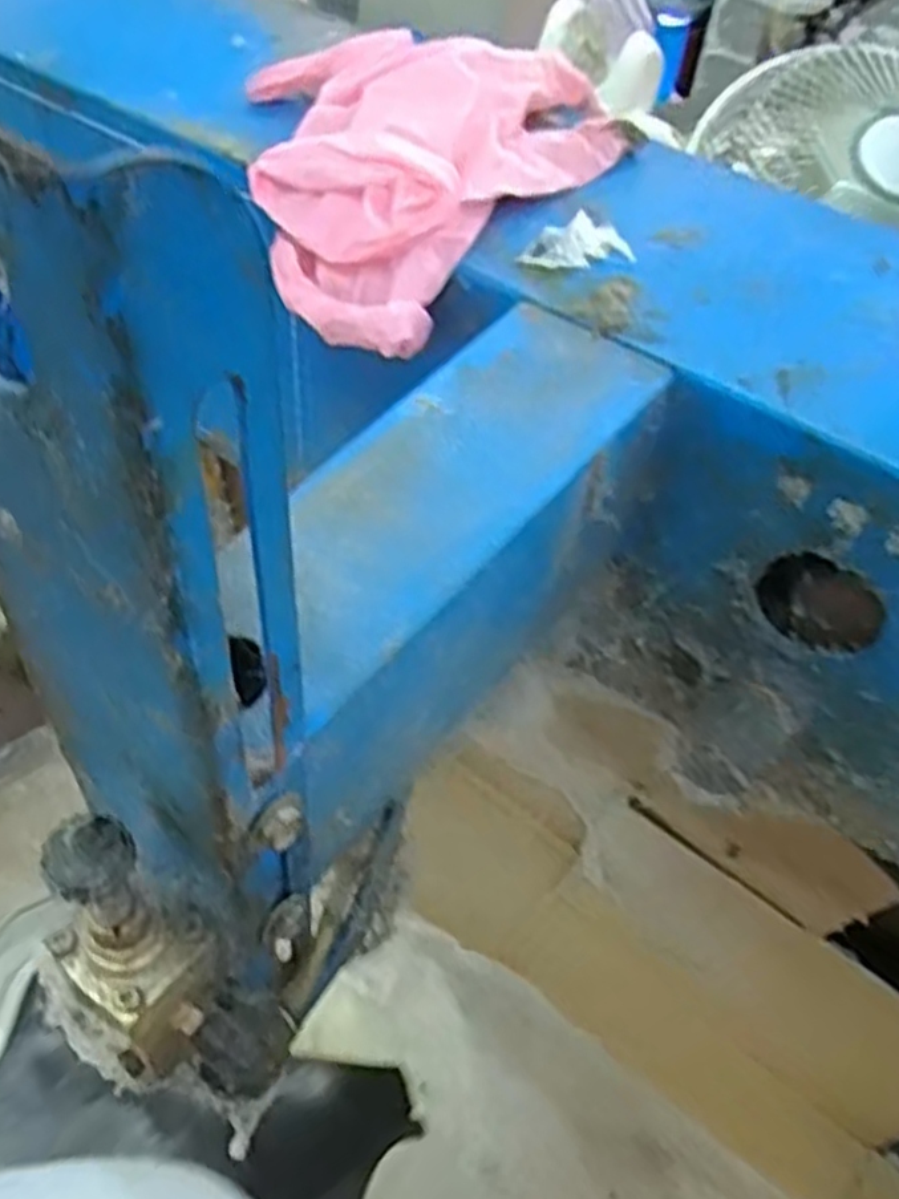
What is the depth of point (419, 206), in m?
0.313
